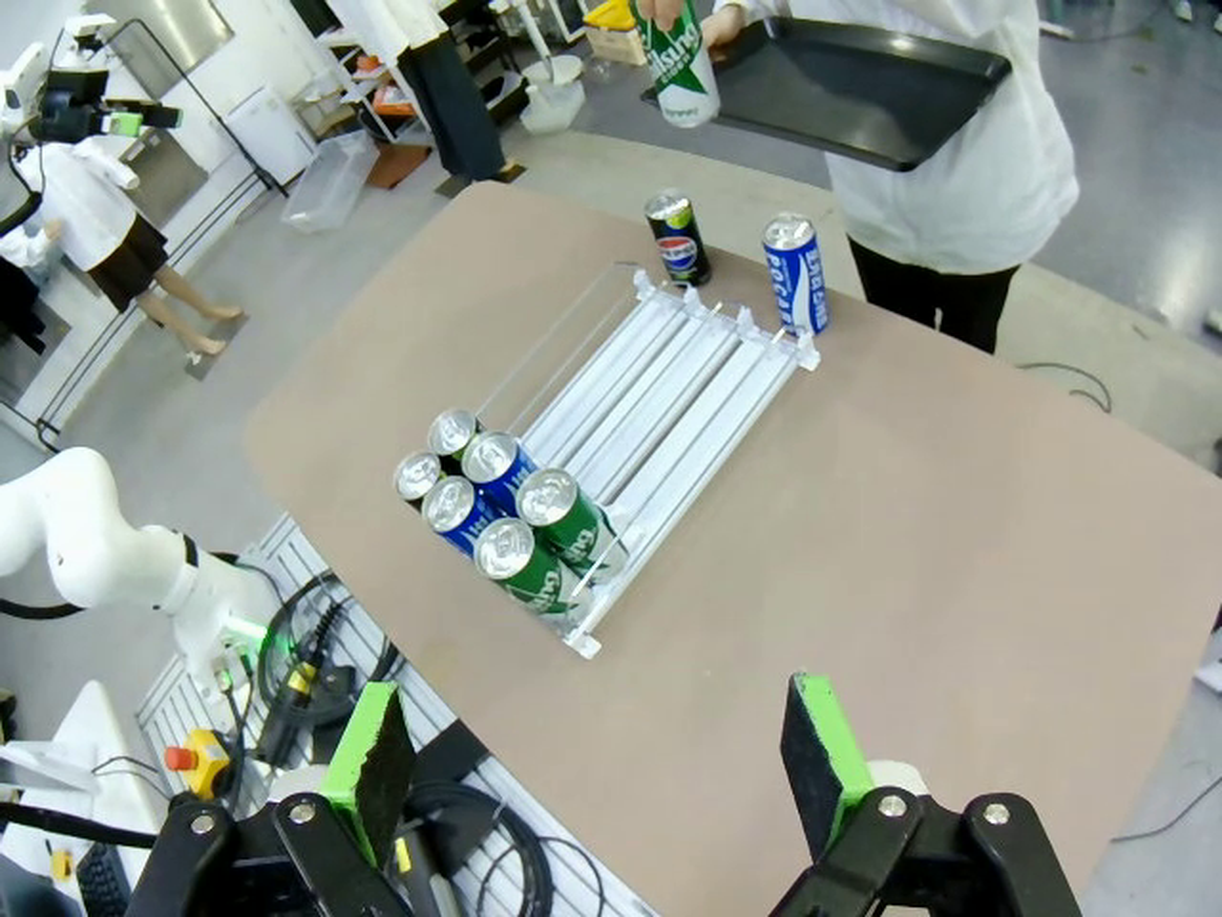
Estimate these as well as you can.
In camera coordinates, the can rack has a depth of 29.3 in.
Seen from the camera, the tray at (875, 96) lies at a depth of 26.1 in.
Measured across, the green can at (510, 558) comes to 1.8 in.
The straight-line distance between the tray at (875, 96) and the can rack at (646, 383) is 16.8 in.
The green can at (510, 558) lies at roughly 20.7 in from the camera.
